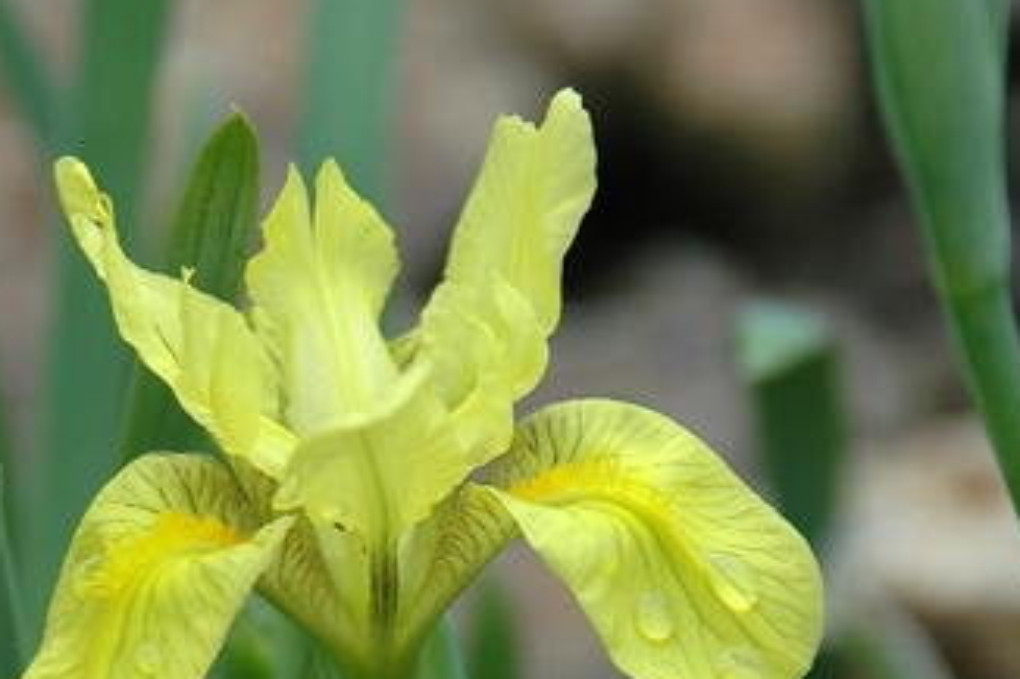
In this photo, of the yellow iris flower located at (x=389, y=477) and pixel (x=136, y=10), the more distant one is pixel (x=136, y=10).
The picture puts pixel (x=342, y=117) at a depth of 33.0cm.
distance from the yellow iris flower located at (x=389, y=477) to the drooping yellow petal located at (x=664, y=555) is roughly 2.0cm
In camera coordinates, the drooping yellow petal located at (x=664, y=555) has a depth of 22.8cm.
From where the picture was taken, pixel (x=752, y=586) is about 22.5cm away.
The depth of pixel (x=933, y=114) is 23.5cm.
